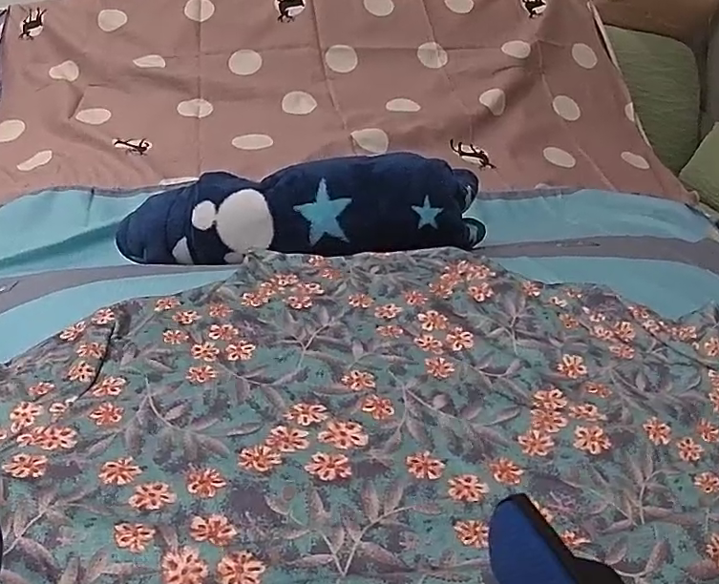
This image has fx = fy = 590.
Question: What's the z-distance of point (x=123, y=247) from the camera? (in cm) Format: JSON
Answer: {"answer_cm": 59}

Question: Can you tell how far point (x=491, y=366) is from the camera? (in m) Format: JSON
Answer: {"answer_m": 0.34}

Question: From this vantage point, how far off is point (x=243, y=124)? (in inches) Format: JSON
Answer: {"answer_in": 40}

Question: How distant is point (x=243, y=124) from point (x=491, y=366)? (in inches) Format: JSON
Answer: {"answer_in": 32}

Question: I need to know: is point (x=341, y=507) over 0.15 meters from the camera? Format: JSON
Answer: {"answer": true}

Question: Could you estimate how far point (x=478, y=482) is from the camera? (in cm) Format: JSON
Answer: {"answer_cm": 25}

